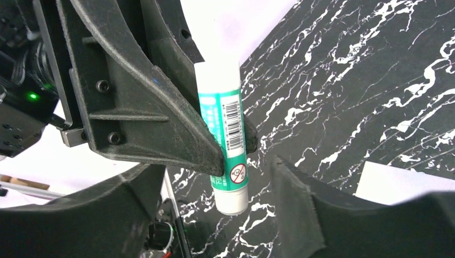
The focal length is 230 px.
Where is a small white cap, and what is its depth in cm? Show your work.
Location: (231, 201)
Edges: (215, 202), (248, 199)
Apparent span = √((248 − 215)² + (202 − 199)²) = 33 px
Actual span ≈ 1.6 cm
Distance from the camera = focal length × actual span ÷ apparent span = 230 × 1.6 ÷ 33 = 11.2 cm
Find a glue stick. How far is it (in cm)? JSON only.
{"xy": [217, 72], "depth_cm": 9.6}
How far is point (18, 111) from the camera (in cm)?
18.6
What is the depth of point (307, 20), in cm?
55.3
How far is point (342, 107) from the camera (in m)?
0.40
